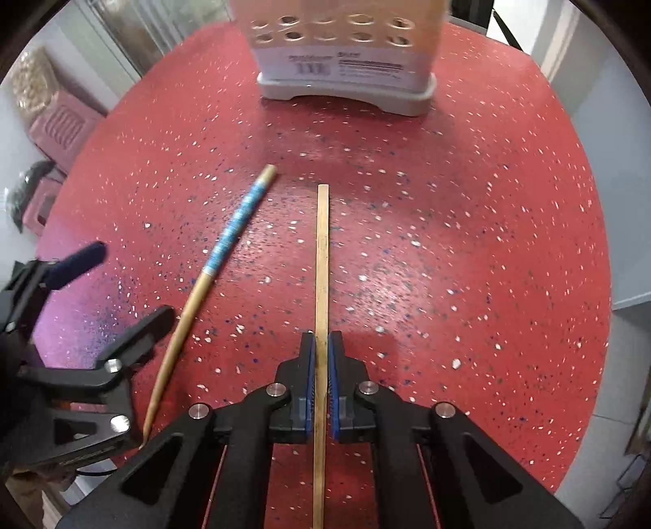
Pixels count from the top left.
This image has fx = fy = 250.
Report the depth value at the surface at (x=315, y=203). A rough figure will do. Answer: 0.13 m.
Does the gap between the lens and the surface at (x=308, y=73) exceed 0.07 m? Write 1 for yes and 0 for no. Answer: 1
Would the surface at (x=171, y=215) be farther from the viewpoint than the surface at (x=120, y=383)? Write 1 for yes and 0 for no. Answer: 1
